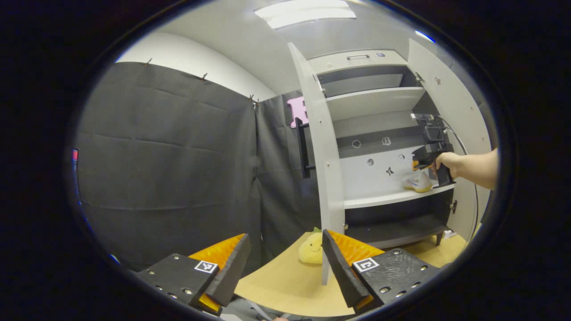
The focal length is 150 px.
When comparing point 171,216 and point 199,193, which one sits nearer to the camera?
point 171,216

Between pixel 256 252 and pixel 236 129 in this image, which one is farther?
pixel 236 129

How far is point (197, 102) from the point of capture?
0.91 metres

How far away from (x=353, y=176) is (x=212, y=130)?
1.06 metres

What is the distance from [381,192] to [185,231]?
114.8 centimetres

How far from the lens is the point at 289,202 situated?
0.91 metres

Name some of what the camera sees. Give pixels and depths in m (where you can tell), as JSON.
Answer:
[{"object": "thin cable", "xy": [477, 205]}, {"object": "cabinet", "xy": [379, 103], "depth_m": 0.521}]

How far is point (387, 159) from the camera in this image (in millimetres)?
597

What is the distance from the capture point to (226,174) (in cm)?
103.6

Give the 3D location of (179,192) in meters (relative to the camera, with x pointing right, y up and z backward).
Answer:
(-0.655, -0.210, -0.681)

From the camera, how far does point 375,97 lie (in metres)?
0.48

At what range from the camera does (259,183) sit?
1.06m

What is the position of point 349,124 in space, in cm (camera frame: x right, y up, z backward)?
(36.1, 24.3, -72.6)

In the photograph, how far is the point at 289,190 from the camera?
0.92 meters

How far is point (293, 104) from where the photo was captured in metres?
1.04

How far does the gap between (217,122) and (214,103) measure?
0.727ft

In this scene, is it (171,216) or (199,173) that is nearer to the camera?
(171,216)

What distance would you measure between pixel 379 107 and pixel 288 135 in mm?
645
